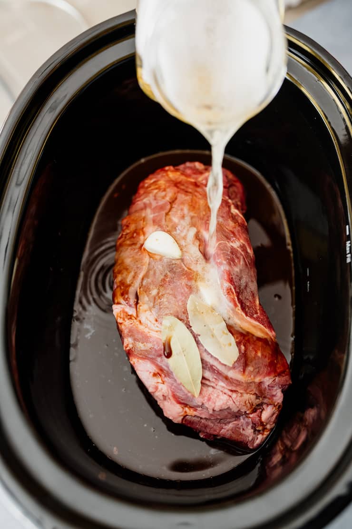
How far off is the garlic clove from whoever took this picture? Depth: 524 mm.
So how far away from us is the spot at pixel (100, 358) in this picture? Somewhere near 558 mm.
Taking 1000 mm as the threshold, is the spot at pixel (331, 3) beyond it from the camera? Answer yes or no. No
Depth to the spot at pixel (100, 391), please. I'd estimate 547 mm.
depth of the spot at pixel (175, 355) Somewhere near 493 mm.
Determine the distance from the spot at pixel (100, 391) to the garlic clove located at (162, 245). I get 122 mm.
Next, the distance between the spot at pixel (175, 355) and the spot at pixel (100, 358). The distance is about 89 mm.
